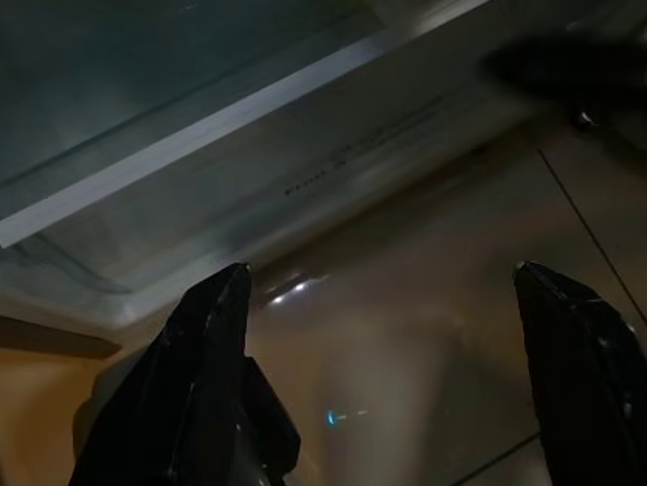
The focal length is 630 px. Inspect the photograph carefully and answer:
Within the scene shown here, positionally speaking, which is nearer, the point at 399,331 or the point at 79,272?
the point at 79,272

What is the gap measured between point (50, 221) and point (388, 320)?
1.459 ft

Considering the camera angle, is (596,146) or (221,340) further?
(596,146)

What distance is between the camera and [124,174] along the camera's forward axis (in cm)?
33.6

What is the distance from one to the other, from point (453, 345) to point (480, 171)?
21.4 centimetres

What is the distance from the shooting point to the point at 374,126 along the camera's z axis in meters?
0.53

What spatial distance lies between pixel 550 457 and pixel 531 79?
0.15m

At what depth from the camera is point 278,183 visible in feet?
1.82

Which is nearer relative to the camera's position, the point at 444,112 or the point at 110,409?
the point at 110,409

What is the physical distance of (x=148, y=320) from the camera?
2.105ft

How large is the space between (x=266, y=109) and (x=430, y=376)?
441mm

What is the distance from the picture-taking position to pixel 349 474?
2.235ft

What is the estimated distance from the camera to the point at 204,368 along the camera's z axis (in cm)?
8.2

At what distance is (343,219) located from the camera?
69.2 cm

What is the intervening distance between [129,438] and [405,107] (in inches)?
18.81

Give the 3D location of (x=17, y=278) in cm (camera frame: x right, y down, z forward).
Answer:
(-17.9, 2.1, 37.7)

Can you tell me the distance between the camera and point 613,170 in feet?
2.55

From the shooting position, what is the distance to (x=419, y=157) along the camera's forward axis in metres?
0.66

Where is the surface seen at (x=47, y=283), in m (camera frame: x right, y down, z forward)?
(-0.186, 0.027, 0.435)

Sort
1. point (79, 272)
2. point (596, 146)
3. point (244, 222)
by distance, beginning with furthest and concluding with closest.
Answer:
point (596, 146) > point (244, 222) > point (79, 272)

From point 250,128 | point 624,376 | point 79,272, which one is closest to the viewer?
point 624,376

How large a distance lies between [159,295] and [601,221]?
52.8 cm

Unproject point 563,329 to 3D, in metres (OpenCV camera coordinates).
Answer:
(0.035, 0.012, 0.089)
